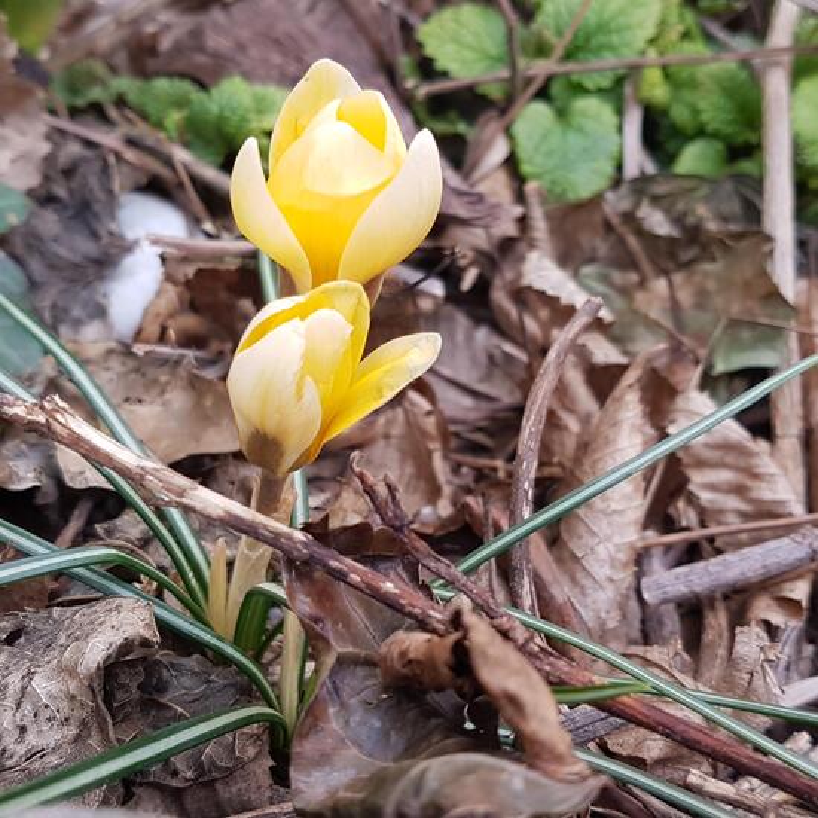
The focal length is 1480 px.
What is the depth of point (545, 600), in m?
0.302
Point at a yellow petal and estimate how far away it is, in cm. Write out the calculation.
Location: (327, 191)
Endpoints: (313, 283), (342, 122)
Span in the image = √((342 − 313)² + (283 − 122)²) = 164 px
True span ≈ 2.5 cm
Distance from the camera = focal length × true span / span in the image = 1480 × 2.5 / 164 = 22.6 cm
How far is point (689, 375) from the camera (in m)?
0.357
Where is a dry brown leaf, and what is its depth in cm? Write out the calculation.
Location: (610, 516)
Endpoints: (595, 635), (640, 356)
Span in the image = √((640 − 595)² + (635 − 356)²) = 283 px
True span ≈ 6.1 cm
Distance from the camera = focal length × true span / span in the image = 1480 × 6.1 / 283 = 31.9 cm
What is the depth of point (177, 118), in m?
0.394
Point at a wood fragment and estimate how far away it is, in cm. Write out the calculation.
Location: (530, 475)
Endpoints: (530, 612), (589, 299)
Span in the image = √((589 − 530)² + (612 − 299)²) = 319 px
True span ≈ 6.2 cm
Distance from the camera = focal length × true span / span in the image = 1480 × 6.2 / 319 = 28.8 cm
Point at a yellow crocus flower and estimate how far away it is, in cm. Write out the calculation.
Location: (335, 185)
Endpoints: (320, 283), (350, 75)
Span in the image = √((350 − 320)² + (283 − 75)²) = 210 px
True span ≈ 3.3 cm
Distance from the camera = focal length × true span / span in the image = 1480 × 3.3 / 210 = 23.3 cm
